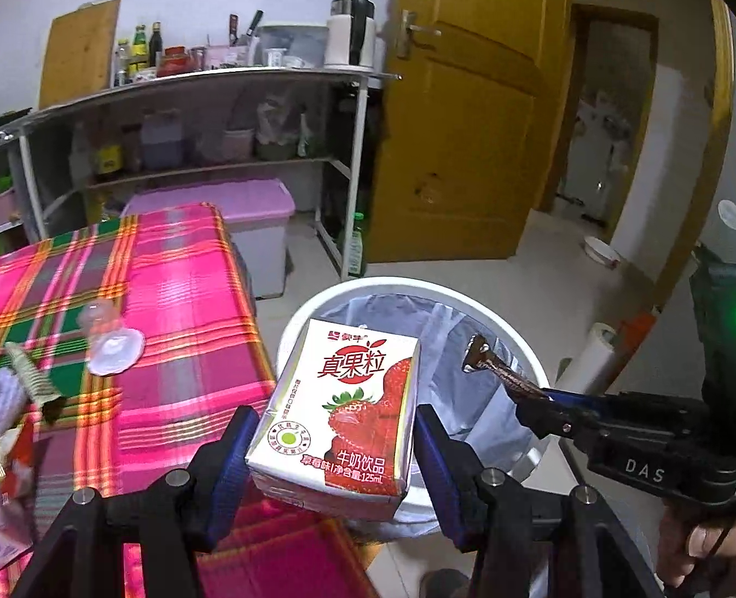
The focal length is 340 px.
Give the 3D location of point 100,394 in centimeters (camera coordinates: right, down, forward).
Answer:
(-17.3, 6.0, 16.2)

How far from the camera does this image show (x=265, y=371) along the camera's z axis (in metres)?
0.21

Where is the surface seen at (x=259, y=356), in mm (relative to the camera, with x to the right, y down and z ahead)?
(-73, 39, 216)

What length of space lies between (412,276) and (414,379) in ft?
3.98

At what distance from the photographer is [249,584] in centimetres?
10.1

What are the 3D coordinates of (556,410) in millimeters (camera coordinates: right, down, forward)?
(112, 62, 168)

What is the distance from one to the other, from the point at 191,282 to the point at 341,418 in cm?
23.0

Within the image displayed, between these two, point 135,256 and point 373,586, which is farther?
point 135,256

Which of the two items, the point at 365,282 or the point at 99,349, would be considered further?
the point at 365,282

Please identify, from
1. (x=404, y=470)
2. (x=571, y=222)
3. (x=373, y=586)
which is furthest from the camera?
(x=571, y=222)

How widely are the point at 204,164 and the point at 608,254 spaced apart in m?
2.40

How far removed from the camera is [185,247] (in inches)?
12.57

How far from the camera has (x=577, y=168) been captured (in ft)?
8.20

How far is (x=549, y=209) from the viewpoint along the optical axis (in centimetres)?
257.6

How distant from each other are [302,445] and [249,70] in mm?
899

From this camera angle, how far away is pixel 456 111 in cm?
106.6

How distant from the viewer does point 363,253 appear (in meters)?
1.21

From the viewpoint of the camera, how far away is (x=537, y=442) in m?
0.22

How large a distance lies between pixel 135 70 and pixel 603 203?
380.9cm

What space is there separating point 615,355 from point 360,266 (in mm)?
898

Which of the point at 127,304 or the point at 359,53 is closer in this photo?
the point at 127,304

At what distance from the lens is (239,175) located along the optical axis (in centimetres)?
112.3

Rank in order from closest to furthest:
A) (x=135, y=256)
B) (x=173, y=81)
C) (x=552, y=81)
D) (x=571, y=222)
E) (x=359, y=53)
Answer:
(x=135, y=256) → (x=173, y=81) → (x=359, y=53) → (x=552, y=81) → (x=571, y=222)
